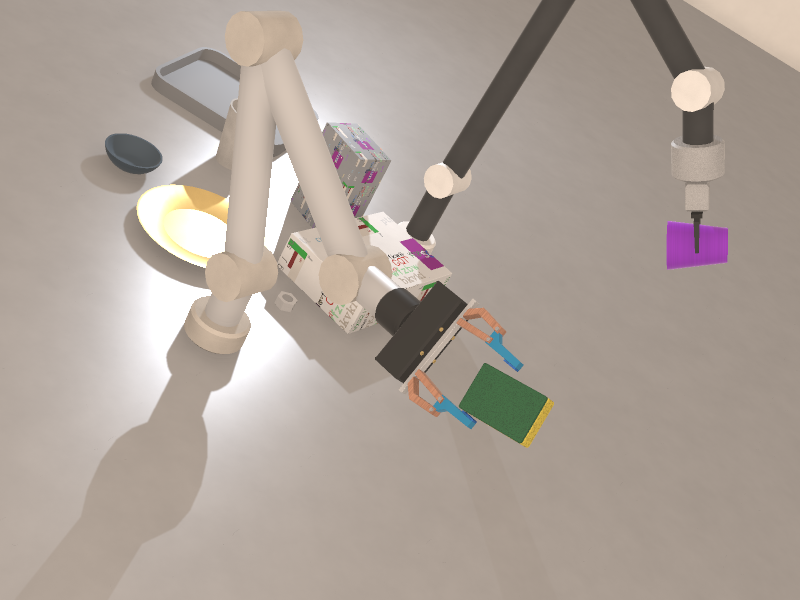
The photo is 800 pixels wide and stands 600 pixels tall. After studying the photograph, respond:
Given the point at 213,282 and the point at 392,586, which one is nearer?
the point at 392,586

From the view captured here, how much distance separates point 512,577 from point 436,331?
1.055 ft

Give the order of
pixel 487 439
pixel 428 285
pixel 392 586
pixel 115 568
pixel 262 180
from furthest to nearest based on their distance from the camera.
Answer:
pixel 428 285 → pixel 487 439 → pixel 262 180 → pixel 392 586 → pixel 115 568

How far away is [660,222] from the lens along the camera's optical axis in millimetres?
2401

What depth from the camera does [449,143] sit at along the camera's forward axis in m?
2.239

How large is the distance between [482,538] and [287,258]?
0.500 meters

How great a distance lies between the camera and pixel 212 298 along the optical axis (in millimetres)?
1410

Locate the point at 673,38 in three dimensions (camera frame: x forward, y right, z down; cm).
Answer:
(147.8, 35.6, -34.0)

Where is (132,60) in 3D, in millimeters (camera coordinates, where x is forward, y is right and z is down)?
(1930, -455, -407)

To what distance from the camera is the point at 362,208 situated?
175.6cm

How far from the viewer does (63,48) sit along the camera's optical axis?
185.8 cm

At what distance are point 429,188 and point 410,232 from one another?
0.286 feet

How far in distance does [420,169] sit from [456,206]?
0.110 m

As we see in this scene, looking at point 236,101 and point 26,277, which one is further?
point 236,101

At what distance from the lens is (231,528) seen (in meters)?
1.213

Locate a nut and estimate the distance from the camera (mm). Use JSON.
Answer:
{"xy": [285, 301], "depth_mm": 1556}

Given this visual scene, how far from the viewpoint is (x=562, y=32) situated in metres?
3.159

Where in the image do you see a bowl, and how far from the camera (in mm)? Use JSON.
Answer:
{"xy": [132, 153], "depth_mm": 1691}

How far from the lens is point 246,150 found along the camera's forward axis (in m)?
1.322
